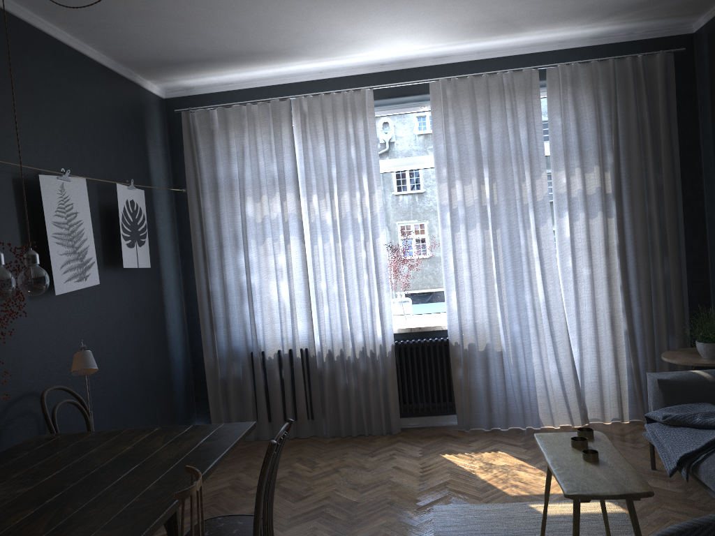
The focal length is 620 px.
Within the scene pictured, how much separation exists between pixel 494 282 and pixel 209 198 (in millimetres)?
2399

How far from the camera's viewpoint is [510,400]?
193 inches

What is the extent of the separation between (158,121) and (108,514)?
3883mm

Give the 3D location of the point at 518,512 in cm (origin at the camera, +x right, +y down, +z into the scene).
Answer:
(87, 127, 336)

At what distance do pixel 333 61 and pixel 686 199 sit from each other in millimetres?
2970

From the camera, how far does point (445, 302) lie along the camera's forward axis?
5.31 meters

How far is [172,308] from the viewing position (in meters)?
5.12

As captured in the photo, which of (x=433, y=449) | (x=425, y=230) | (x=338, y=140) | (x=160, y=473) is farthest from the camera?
(x=425, y=230)

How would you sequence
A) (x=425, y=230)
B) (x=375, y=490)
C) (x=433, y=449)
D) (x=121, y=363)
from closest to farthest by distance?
(x=375, y=490), (x=121, y=363), (x=433, y=449), (x=425, y=230)

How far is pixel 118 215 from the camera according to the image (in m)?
4.35

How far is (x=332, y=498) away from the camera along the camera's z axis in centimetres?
379

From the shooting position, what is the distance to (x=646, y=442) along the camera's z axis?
14.0ft

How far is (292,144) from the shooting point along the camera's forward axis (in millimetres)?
4983

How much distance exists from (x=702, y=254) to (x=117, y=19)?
14.8ft

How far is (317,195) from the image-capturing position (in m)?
4.97

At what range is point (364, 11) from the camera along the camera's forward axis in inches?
154

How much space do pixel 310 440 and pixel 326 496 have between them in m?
1.24

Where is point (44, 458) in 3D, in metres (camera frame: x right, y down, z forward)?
(-1.35, 0.77, 2.66)

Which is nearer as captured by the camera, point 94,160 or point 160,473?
point 160,473

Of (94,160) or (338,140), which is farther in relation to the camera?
(338,140)

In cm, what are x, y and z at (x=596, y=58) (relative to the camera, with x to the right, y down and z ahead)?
(181, -166, 469)

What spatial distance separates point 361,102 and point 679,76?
2479 mm

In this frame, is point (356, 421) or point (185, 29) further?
point (356, 421)
